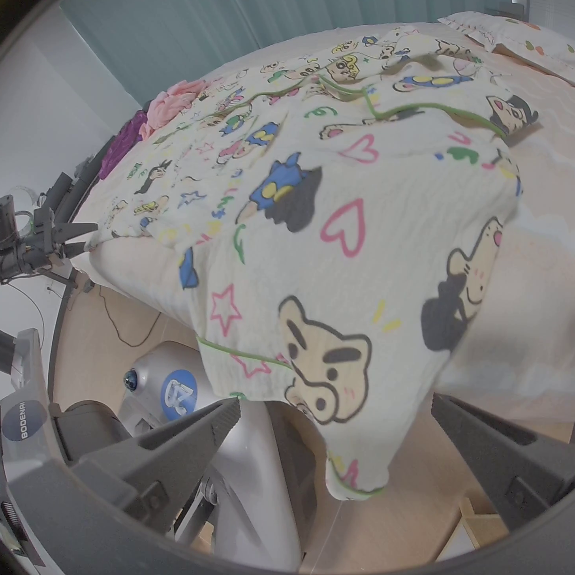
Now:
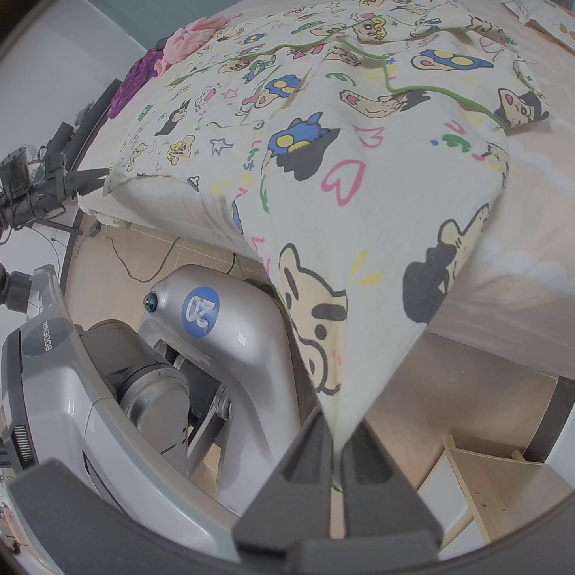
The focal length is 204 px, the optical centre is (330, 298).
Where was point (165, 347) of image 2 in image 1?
[146, 428]
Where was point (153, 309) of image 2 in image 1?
[134, 388]
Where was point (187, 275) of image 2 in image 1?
[168, 352]
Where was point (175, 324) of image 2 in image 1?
[155, 406]
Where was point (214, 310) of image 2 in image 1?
[192, 397]
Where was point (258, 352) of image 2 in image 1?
[241, 443]
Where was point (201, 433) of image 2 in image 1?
[189, 517]
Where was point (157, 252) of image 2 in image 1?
[146, 317]
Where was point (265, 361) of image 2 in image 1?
[249, 454]
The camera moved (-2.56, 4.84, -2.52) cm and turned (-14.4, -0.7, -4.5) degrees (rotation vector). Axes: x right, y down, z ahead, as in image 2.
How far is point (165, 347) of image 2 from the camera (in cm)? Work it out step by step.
Match in image 1: (146, 428)
Lens distortion: too large to triangulate
Estimated depth ~ 39.7 cm
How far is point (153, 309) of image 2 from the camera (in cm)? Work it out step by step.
Match in image 1: (134, 388)
Lens distortion: too large to triangulate
Estimated depth ~ 36.0 cm
